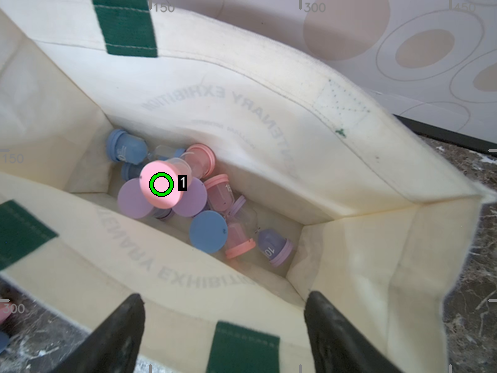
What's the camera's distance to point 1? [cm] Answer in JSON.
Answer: {"value_cm": 19.2}
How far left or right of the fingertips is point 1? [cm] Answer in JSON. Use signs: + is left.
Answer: {"left_cm": 5.9}
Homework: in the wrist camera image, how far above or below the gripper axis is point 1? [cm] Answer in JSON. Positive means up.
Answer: {"up_cm": 0.3}
